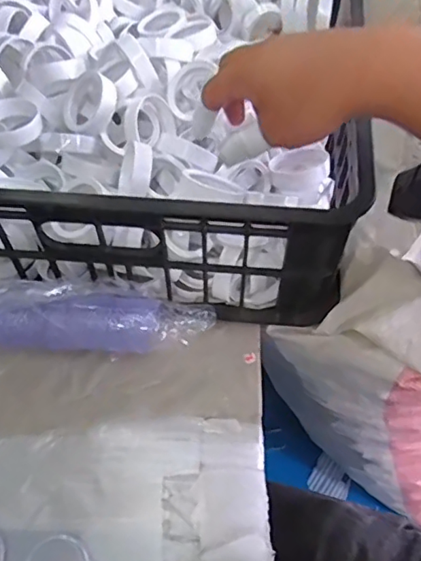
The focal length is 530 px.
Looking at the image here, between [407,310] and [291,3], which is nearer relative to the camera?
[407,310]

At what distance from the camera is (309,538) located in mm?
460

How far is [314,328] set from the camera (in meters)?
0.474

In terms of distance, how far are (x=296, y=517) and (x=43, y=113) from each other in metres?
0.437

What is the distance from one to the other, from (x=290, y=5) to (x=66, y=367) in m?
0.469

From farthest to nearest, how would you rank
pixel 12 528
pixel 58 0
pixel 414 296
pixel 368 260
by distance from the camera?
pixel 58 0 → pixel 368 260 → pixel 414 296 → pixel 12 528

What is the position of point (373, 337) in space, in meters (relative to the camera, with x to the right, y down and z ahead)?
(0.135, 0.050, 0.438)

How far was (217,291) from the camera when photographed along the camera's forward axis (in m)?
0.463

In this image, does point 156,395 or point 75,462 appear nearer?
point 75,462

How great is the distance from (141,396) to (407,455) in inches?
21.59

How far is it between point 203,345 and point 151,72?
0.243 meters

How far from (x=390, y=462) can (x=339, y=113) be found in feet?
2.130

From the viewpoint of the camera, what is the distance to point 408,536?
18.82 inches

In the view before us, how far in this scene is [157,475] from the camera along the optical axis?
1.269 ft

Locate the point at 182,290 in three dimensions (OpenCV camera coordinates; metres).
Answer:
(-0.024, 0.013, 0.480)

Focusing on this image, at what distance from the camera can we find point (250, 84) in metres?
0.380

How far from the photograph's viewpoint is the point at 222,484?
381 mm

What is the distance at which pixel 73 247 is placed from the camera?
433 mm

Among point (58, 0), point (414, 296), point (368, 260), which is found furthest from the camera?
point (58, 0)

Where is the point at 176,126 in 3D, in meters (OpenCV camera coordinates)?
(-0.030, -0.129, 0.504)

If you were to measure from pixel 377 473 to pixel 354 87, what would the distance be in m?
0.733

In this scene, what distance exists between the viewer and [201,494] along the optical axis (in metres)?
0.368

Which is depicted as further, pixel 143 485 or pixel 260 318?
pixel 260 318
